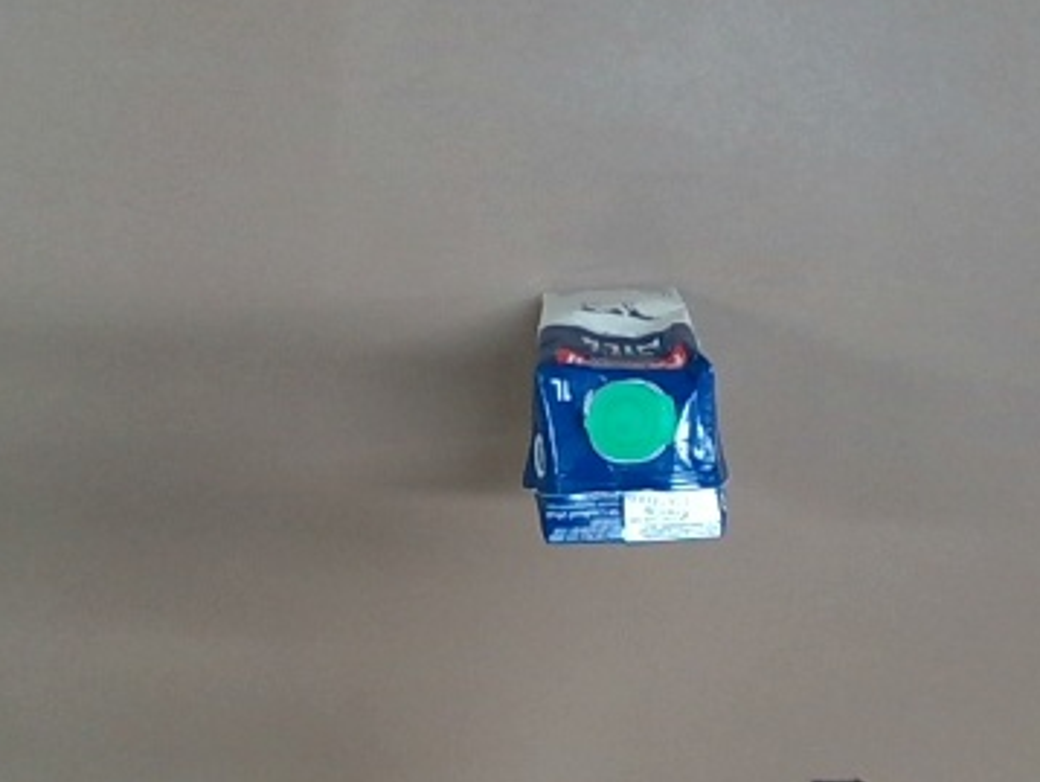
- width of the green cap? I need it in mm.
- 37 millimetres
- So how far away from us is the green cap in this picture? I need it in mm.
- 463 millimetres
